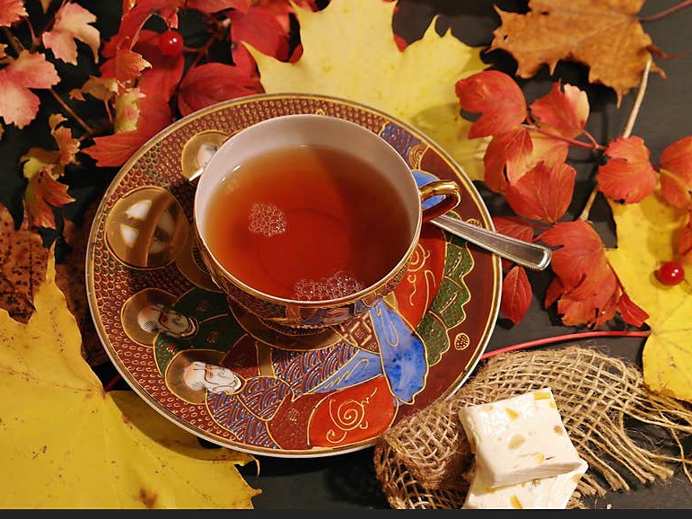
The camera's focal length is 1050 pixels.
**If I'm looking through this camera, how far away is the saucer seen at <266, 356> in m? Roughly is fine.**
0.37 m, roughly.

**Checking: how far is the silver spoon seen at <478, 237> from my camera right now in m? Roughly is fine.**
Somewhere near 0.38 m.

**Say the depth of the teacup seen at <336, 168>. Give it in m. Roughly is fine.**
About 0.39 m from the camera.

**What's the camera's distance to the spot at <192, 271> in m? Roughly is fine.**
Roughly 0.38 m.

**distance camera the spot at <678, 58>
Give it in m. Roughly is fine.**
It's roughly 0.46 m from the lens.

